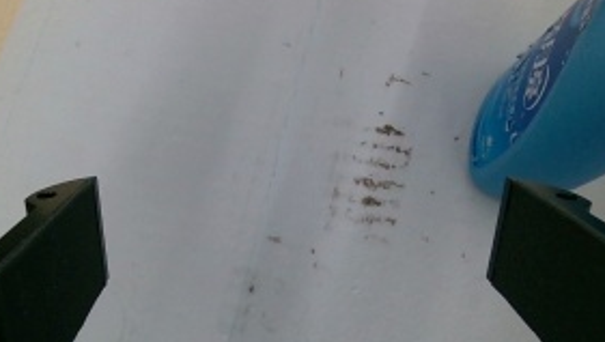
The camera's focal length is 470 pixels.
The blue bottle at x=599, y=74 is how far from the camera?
Approximately 6.8 inches
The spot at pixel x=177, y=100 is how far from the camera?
Approximately 11.6 inches
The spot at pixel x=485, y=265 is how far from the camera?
Approximately 10.7 inches
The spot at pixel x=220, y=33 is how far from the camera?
Approximately 12.1 inches
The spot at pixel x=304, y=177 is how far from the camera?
Approximately 11.1 inches
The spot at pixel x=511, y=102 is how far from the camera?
Approximately 9.5 inches
